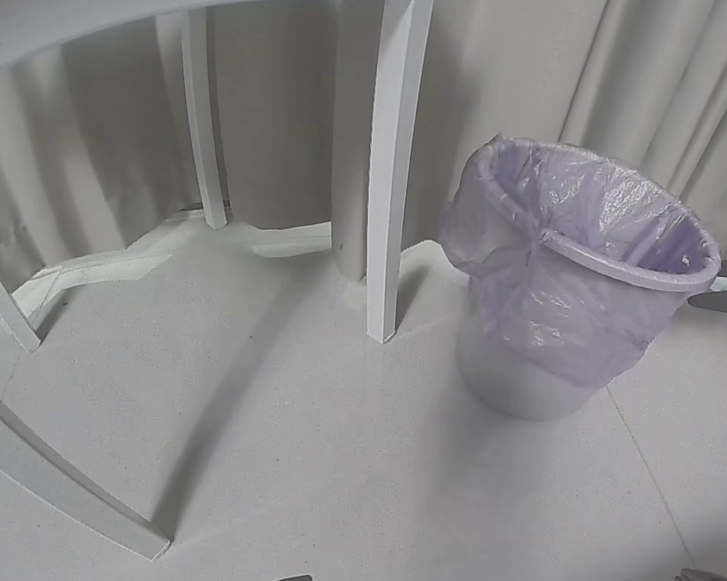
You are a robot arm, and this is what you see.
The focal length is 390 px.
How far into the scene is point (399, 287), counting from the camera? Use metres.
0.561
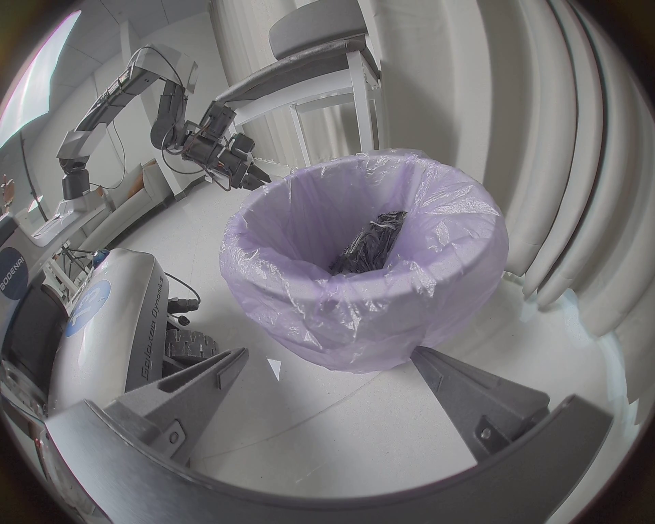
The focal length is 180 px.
How far into the scene is point (167, 263), counting from the camera? Use metres.
0.641
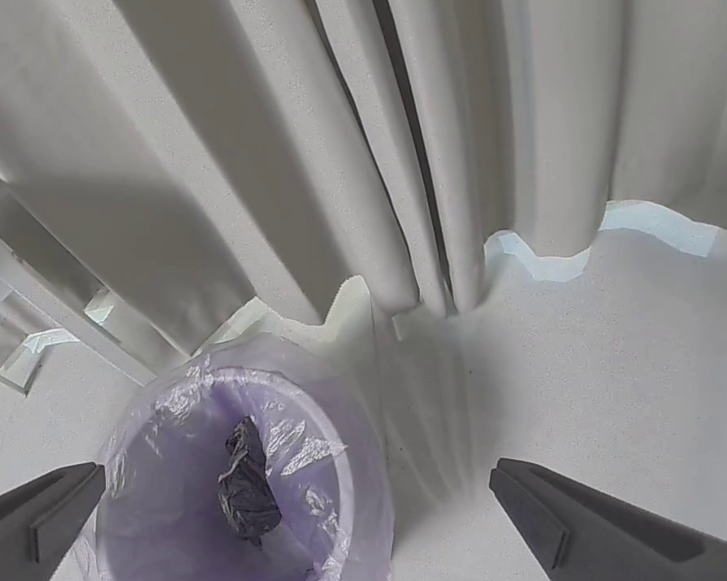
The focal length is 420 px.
How far into the scene is point (517, 51), counting from the camera? Use metres.
0.372
